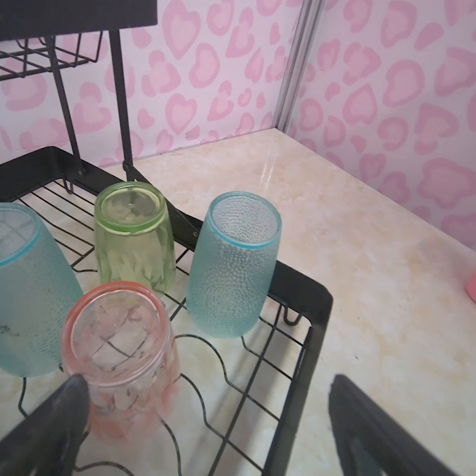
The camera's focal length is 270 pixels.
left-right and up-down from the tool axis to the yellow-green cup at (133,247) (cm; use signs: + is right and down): [-6, 2]
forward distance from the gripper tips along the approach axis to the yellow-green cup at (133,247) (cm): 13
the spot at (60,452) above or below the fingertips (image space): below
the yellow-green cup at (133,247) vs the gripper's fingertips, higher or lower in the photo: higher
